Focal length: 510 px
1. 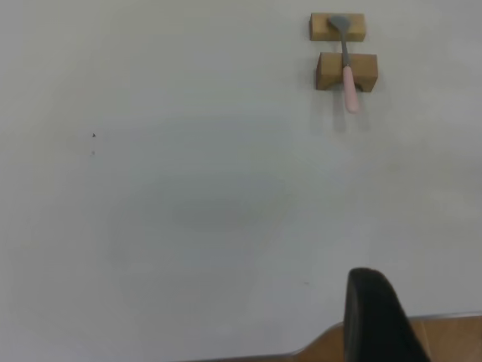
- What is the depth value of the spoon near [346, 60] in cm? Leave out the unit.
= 53.9
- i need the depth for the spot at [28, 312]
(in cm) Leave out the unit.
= 45.0
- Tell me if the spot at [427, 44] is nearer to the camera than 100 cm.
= Yes.
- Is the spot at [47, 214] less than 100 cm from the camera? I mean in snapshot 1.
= Yes.
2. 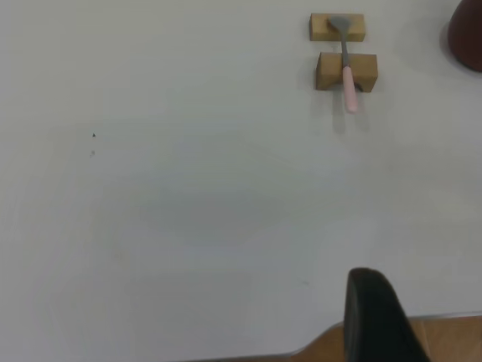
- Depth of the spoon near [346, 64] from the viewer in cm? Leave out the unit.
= 53.5
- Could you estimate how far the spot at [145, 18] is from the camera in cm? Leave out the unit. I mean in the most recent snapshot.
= 59.4
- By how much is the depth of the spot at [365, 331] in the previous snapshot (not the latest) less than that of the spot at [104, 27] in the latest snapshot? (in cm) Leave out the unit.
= 49.4
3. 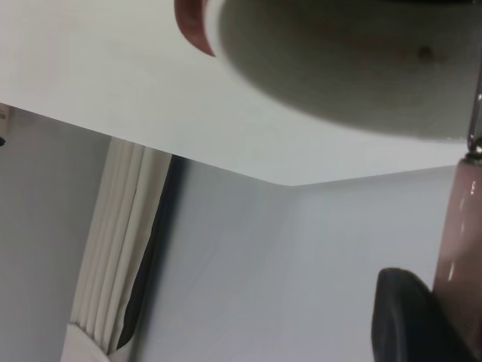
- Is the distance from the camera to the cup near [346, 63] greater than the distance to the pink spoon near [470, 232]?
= Yes.
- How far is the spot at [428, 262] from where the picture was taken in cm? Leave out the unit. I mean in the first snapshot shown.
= 47.8
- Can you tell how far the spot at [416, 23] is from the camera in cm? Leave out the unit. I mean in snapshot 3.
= 14.1
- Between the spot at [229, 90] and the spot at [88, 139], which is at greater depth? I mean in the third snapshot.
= spot at [88, 139]
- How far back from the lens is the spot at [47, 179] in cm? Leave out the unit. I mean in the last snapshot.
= 149.6
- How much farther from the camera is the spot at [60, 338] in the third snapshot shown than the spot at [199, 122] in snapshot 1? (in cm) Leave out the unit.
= 92.5
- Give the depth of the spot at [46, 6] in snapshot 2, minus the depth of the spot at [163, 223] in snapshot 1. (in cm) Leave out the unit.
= 11.0
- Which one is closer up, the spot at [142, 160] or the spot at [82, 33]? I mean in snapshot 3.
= spot at [82, 33]
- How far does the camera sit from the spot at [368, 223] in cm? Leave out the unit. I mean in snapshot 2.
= 49.3
